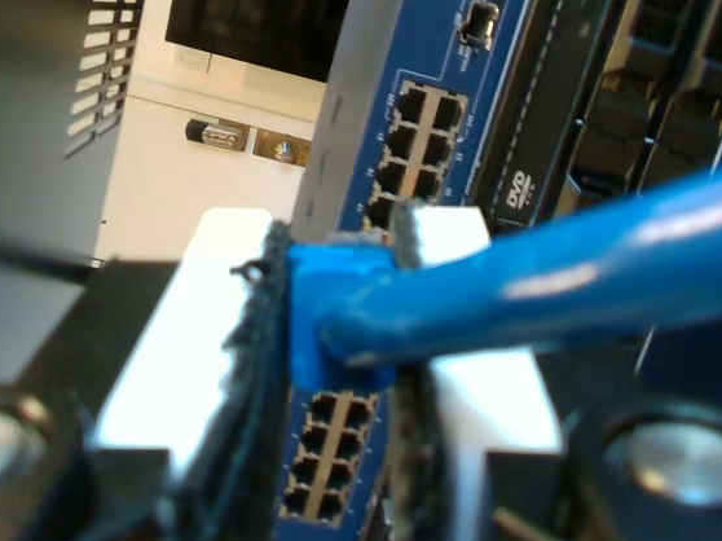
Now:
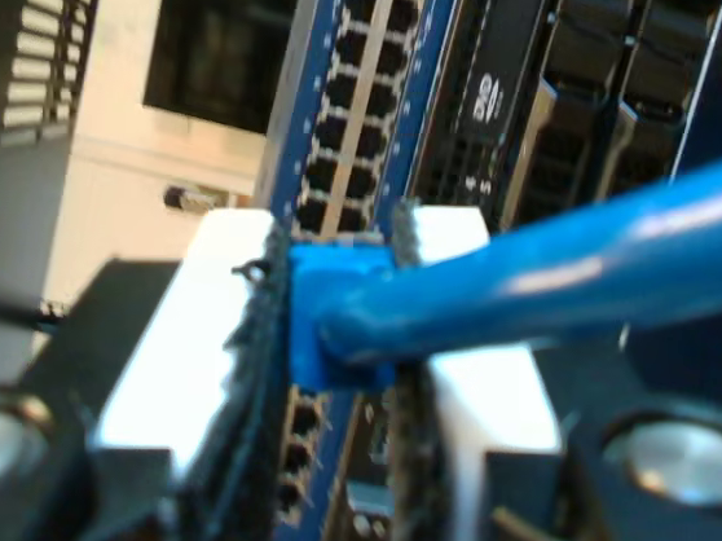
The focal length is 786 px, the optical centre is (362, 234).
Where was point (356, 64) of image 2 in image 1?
[405, 156]
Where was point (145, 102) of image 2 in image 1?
[168, 36]
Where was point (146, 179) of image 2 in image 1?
[169, 112]
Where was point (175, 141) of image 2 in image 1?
[196, 75]
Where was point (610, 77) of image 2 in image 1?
[629, 171]
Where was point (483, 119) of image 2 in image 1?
[516, 206]
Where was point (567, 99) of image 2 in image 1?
[589, 193]
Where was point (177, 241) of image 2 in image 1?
[199, 174]
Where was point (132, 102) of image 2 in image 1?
[156, 37]
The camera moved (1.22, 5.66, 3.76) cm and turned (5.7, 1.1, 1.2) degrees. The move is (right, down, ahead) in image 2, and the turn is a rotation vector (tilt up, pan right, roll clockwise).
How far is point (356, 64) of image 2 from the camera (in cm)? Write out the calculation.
Match in image 1: (405, 156)
Lens distortion: small
With the camera's turn undone = (405, 156) rotated by (-5.7, -1.1, -1.2) degrees = (389, 234)
Disparity in y = 234 − 64 = 170 px
Pixels from centre = 234 − 234 = 0 px
Depth = (focal length × move down − pixels from centre × move ahead) / disparity = (786 × 5.66 − 0 × 3.76) / 170 = (4448.76 − 0) / 170 = 4448.76 / 170 = 26.2 cm
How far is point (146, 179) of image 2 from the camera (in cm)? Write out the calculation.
Match in image 1: (169, 112)
Lens distortion: small
With the camera's turn undone = (169, 112) rotated by (-5.7, -1.1, -1.2) degrees = (153, 195)
Disparity in y = 195 − 179 = 16 px
Pixels from centre = 195 − 234 = -39 px
Depth = (focal length × move down − pixels from centre × move ahead) / disparity = (786 × 5.66 − (-39) × 3.76) / 16 = (4448.76 − (-146.64)) / 16 = 4595.4 / 16 = 287.2 cm
